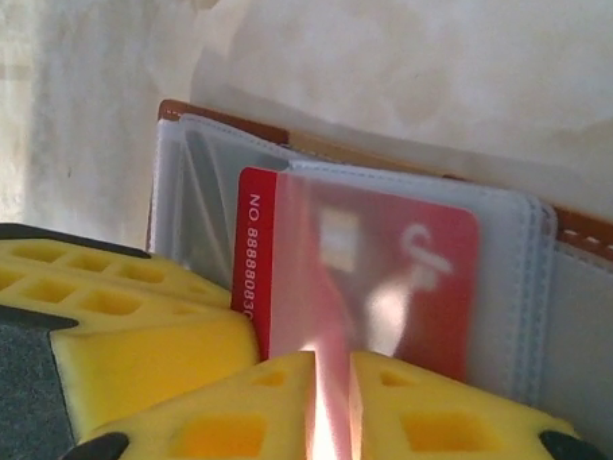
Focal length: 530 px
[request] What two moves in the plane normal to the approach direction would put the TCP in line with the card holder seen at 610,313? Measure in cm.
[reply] right by 3.6 centimeters / up by 2.5 centimeters
